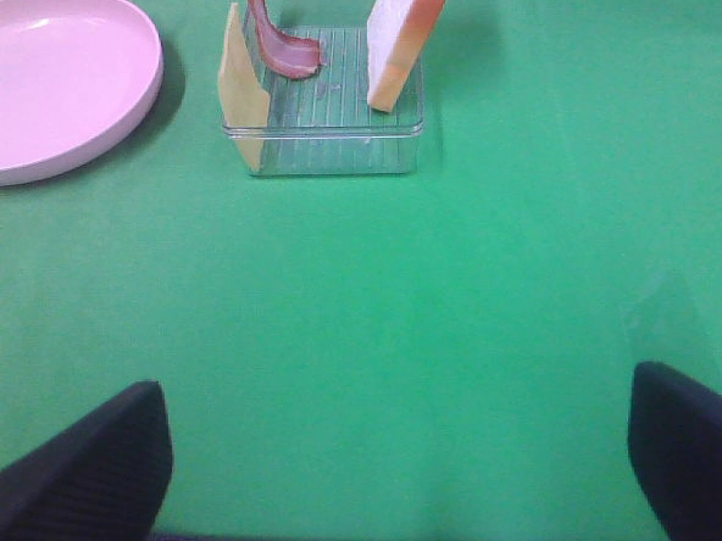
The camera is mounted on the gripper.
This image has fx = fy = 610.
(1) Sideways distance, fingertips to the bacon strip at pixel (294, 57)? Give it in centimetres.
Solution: left 7.0
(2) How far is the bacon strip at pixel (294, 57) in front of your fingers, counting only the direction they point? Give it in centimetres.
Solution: 42.6
